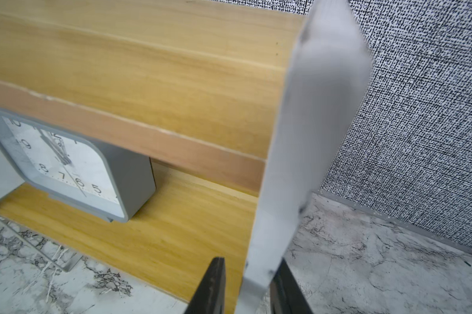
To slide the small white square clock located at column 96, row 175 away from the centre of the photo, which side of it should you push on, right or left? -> Right
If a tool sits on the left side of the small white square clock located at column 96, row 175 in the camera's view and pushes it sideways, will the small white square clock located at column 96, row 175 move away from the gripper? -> No
